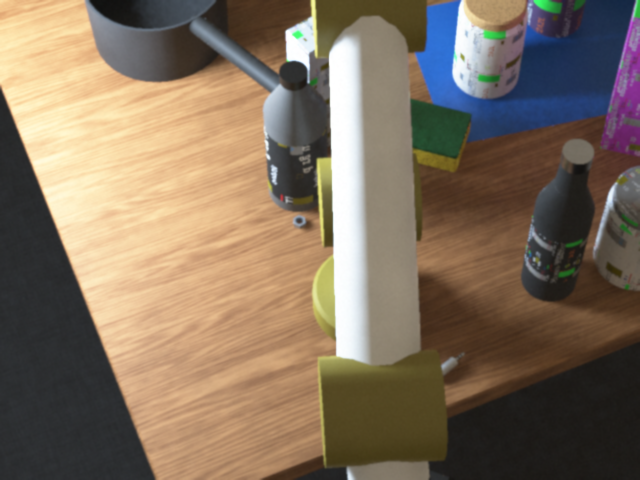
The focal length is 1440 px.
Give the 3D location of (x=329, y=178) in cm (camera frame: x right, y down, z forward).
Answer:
(0.9, -5.8, 134.3)

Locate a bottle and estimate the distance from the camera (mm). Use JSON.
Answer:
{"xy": [294, 139], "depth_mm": 1501}

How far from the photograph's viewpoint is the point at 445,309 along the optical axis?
5.063ft

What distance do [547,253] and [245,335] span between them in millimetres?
329

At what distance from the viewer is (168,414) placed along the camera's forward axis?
147.8cm

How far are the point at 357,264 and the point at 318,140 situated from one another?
1.332ft

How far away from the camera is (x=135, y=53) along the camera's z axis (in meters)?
1.676

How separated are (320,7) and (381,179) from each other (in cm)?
15.9

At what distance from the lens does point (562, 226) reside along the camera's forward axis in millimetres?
1428

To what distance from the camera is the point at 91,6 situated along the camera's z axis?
165.9cm

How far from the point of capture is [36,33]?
1.763 meters

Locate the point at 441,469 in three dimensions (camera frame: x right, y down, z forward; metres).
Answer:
(0.196, 0.370, 2.313)

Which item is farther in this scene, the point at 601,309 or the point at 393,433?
the point at 601,309

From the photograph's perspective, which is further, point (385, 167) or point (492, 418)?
point (492, 418)

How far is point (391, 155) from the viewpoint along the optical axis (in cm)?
116.3

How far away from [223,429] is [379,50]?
472 millimetres

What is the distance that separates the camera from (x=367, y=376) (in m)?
1.095

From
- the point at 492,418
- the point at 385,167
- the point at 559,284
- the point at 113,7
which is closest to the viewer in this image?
the point at 385,167
